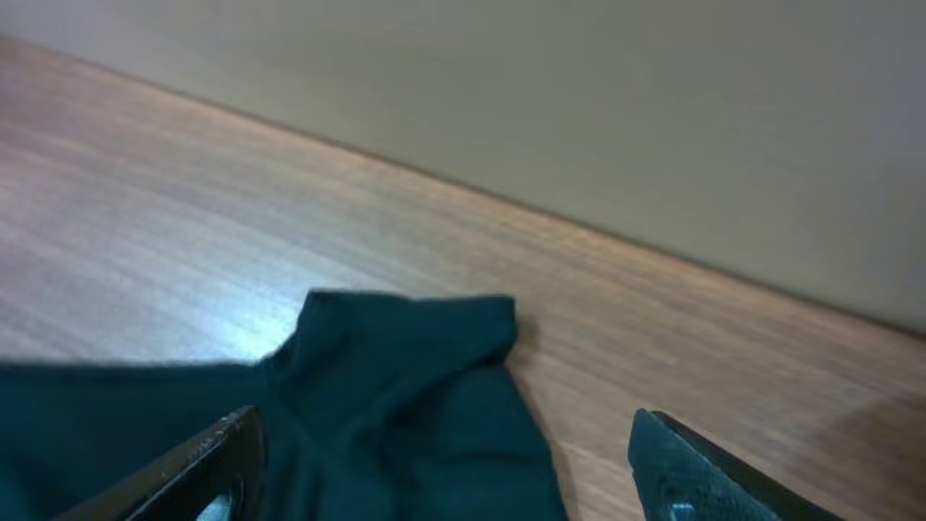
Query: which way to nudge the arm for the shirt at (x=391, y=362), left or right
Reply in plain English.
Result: Left for the shirt at (x=391, y=362).
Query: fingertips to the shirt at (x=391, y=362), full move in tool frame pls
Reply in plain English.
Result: You'd move 4.3cm to the left, 10.7cm down and 16.5cm forward.
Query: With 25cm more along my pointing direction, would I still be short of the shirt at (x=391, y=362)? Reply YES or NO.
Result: NO
